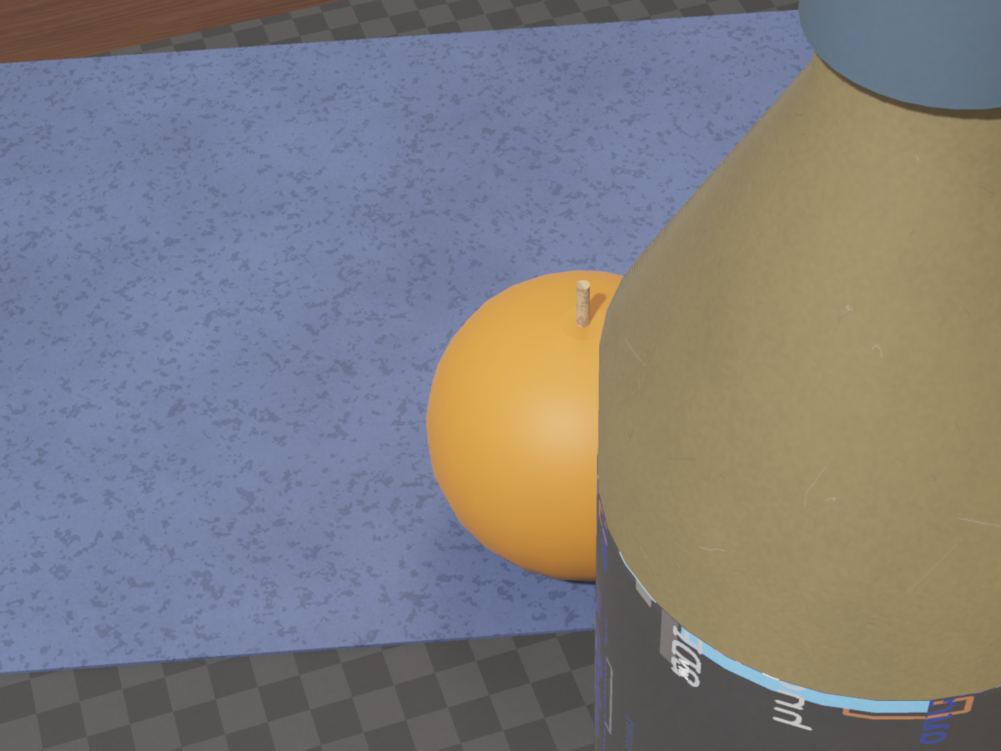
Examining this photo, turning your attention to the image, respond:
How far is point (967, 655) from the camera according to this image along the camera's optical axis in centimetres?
20.9

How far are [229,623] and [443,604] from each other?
0.044 m

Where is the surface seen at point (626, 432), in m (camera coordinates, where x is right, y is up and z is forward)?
(0.015, -0.007, 0.215)

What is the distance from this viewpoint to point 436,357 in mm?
426

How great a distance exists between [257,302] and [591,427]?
0.128 meters

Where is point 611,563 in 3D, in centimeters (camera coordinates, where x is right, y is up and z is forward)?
(1.4, -2.4, 23.6)

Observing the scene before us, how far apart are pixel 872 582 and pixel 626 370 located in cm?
3.8

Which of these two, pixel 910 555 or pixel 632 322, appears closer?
pixel 910 555

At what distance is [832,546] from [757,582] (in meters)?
0.011

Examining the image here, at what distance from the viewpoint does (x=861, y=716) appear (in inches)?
8.55

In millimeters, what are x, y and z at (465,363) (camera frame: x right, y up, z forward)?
(-7, 2, 356)

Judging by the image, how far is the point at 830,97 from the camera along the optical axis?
18.7 cm

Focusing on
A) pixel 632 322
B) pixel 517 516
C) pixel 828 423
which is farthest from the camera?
pixel 517 516

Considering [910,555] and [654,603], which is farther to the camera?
[654,603]

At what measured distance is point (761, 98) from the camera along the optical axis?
0.487 m

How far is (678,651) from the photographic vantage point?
22.7 centimetres

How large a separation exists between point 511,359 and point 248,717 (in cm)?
8.8

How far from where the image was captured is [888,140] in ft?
0.602

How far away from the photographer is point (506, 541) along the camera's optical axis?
35.6 cm

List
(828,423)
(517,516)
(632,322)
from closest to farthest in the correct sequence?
(828,423) → (632,322) → (517,516)

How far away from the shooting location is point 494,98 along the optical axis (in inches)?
19.32

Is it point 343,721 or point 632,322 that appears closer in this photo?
point 632,322

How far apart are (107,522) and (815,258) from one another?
240 millimetres
